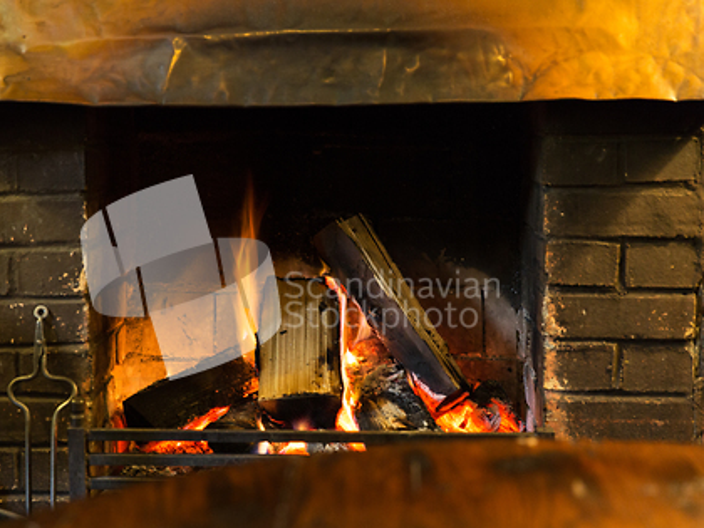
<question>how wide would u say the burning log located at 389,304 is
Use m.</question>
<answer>0.09 m.</answer>
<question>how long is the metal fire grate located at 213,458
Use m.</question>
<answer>0.70 m.</answer>
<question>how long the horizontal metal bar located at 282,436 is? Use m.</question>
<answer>0.66 m.</answer>
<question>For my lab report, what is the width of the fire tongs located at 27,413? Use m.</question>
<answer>0.09 m.</answer>
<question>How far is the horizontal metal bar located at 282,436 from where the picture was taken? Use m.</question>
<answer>1.43 m.</answer>
